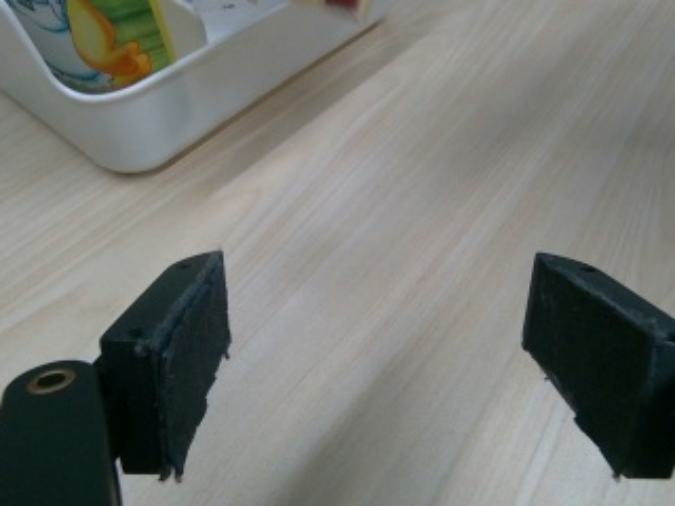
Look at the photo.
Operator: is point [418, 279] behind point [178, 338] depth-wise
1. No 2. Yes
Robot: 2
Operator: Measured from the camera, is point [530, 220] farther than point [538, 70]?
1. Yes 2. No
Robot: 2
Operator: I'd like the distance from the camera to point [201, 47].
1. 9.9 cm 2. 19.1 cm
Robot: 2
